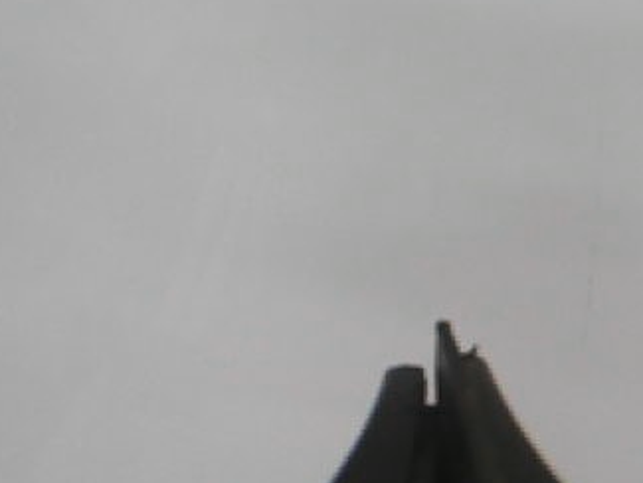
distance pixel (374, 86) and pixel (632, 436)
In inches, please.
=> 6.6 inches.
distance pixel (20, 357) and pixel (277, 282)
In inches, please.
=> 4.7 inches.
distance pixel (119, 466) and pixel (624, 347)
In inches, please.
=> 8.5 inches.
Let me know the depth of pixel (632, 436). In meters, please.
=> 0.374 meters.
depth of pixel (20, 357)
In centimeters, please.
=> 43.2 centimeters.
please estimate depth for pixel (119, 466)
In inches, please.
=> 17.1 inches.
